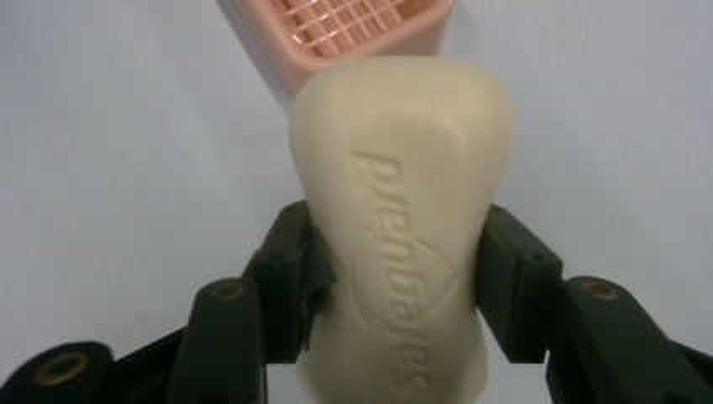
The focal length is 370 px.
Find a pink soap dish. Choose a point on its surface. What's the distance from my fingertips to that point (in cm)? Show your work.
Where the fingertips would meet: at (384, 223), depth ≈ 11.2 cm
Pink soap dish: at (313, 32), depth ≈ 17.6 cm
Forward = object depth − fingertip depth = 17.6 − 11.2 = 6.4 cm
Right of the fingertips ≈ -2.9 cm
Down from the fingertips ≈ -8.8 cm
Distance = √(forward² + right² + down²) = √(6.4² + (-2.9)² + (-8.8)²) = 11.3 cm
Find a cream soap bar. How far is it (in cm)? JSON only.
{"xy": [402, 118], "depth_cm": 7.5}
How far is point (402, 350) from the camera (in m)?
0.08
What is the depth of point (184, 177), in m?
0.17
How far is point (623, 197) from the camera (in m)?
0.18
